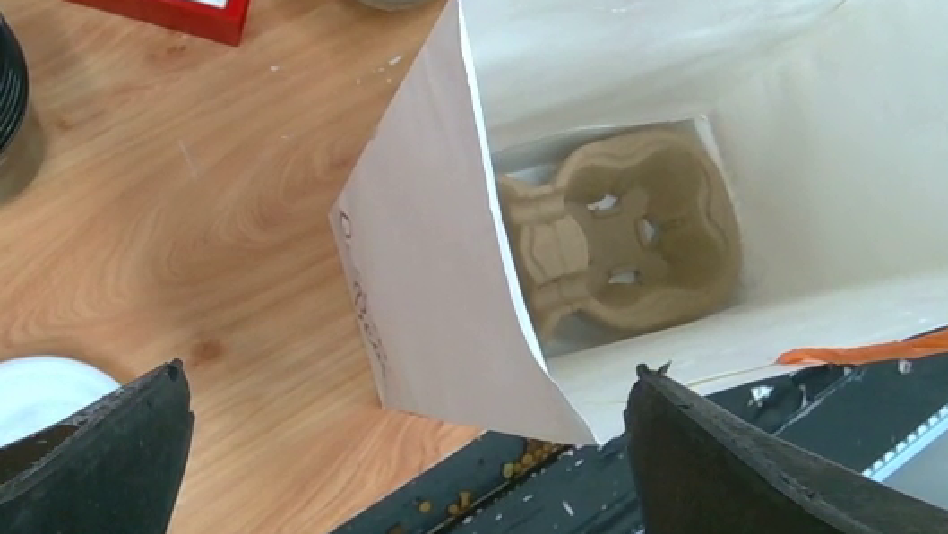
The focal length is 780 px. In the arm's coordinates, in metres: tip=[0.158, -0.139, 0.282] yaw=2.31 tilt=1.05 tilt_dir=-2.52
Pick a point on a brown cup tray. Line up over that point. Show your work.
Brown cup tray: pixel (619, 237)
Where the gripper would land: (303, 393)
Error right in the image ≈ 0.185 m
Error up in the image ≈ 0.096 m
Image right, in the arm's axes = (cos(yaw), sin(yaw)) = (cos(2.31), sin(2.31)) = (-0.674, 0.739)
Image up, in the arm's axes = (-sin(yaw), cos(yaw)) = (-0.739, -0.674)
Move = error right · image right + error up · image up = 0.185 · (-0.674, 0.739) + 0.096 · (-0.739, -0.674) = (-0.196, 0.072) m
Target = tip + move = (0.158, -0.139) + (-0.196, 0.072) = (-0.038, -0.067) m
Distance to move = √((-0.196)² + 0.072²) = 0.209 m
Lined up before the move (within 0.02 m)? 0.209 ≥ 0.02, so no
